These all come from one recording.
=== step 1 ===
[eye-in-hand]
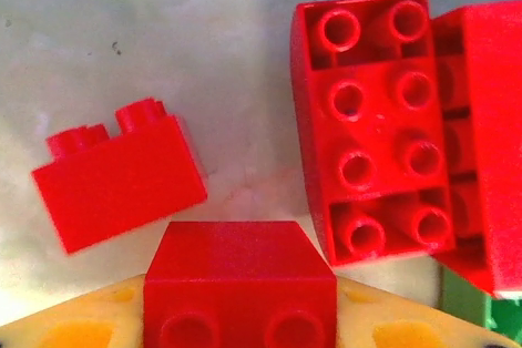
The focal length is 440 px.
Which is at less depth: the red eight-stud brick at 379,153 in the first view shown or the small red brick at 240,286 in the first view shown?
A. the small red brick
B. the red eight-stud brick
A
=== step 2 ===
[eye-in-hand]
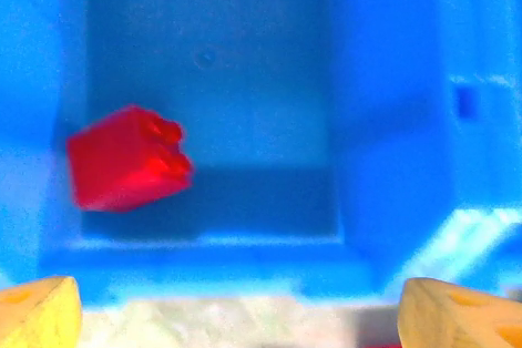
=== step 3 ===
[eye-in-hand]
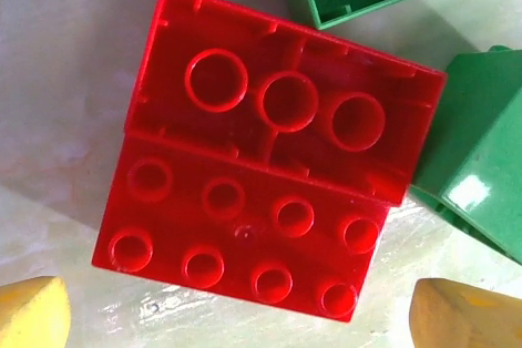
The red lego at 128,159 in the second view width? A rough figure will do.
2 in
